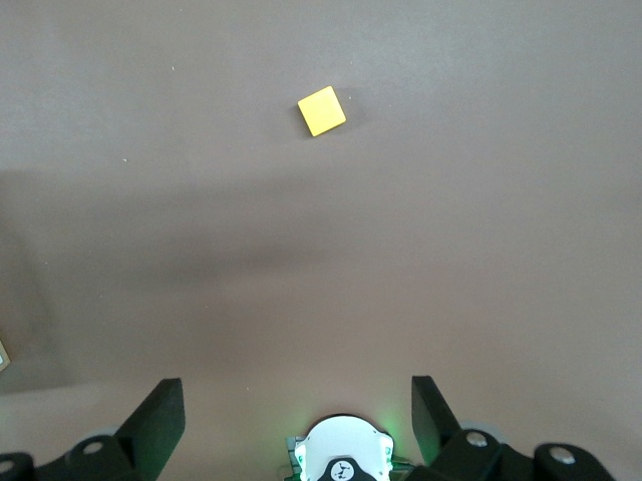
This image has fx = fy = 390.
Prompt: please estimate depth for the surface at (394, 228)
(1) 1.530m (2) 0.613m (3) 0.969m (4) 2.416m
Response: 2

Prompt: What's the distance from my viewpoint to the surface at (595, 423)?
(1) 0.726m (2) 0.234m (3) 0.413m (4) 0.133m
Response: 1

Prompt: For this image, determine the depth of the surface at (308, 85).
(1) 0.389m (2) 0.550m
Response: 2

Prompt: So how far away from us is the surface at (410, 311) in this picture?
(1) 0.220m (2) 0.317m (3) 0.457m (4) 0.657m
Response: 4

